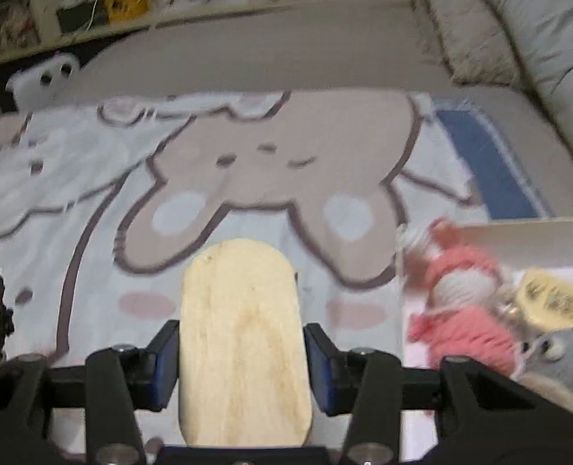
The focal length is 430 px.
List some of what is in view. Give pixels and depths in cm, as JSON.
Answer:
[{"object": "gold tag", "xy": [554, 301], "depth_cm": 26.0}, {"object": "pale wooden oval box", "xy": [242, 345], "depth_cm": 12.3}]

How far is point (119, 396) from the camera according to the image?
0.236 ft

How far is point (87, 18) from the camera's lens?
106.8 centimetres

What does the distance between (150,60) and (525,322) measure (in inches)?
32.59

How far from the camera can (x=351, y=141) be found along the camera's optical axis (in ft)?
1.596

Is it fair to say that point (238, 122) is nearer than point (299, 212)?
No

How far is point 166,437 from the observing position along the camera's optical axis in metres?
0.248

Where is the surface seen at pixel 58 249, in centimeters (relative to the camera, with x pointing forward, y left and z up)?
(39.1, 22.7, -1.7)

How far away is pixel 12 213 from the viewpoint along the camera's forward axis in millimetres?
440

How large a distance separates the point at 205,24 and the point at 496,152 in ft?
2.565

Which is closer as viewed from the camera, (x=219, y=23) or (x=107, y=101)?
(x=107, y=101)

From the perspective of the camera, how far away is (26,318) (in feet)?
1.057

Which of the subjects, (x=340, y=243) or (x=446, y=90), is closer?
(x=340, y=243)

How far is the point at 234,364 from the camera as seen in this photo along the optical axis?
0.118 meters

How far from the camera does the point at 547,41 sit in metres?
0.492

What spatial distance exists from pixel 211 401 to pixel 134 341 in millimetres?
221

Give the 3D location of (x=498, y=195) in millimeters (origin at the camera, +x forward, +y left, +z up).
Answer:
(393, -211, 36)

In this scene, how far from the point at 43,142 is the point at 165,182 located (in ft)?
0.856
